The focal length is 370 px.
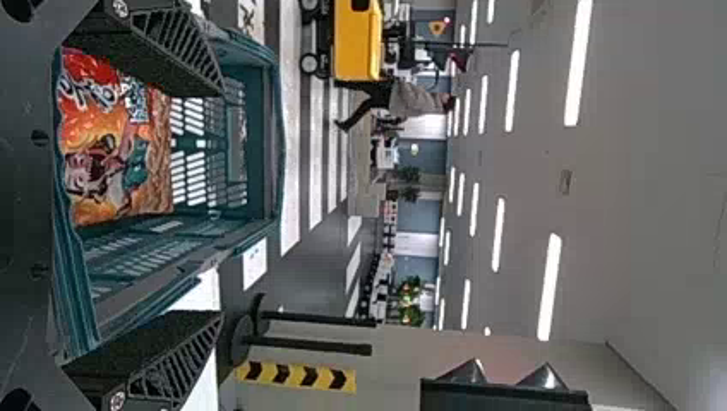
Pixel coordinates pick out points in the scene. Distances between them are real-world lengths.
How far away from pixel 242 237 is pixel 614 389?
283.7cm

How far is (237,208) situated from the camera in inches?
18.01

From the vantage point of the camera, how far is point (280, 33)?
9.500 feet

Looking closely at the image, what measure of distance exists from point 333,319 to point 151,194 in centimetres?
251.7

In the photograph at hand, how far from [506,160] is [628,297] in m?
3.784

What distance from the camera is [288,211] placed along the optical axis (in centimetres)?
336.2

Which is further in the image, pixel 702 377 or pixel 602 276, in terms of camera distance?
pixel 602 276

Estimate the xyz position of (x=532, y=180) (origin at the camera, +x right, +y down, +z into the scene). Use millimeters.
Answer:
(2204, -303, 4848)

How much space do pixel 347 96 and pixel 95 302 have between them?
6068 mm

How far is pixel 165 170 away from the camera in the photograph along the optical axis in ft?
1.347

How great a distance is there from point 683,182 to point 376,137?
7.139 m

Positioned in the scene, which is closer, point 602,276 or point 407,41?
point 602,276

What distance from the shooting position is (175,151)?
0.455m

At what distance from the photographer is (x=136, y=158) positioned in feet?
1.162

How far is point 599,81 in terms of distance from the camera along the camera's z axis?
10.775 feet

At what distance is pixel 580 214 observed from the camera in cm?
348.6

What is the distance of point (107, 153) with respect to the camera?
317mm

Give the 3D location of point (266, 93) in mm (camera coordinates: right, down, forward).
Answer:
(-111, -127, 425)

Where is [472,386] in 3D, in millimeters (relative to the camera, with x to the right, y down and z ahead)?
(479, 806, 1630)

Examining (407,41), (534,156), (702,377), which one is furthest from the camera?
(407,41)

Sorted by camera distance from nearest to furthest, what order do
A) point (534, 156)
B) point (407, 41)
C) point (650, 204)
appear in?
point (650, 204) < point (534, 156) < point (407, 41)

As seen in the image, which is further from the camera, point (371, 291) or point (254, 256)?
point (371, 291)

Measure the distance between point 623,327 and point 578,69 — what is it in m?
2.437
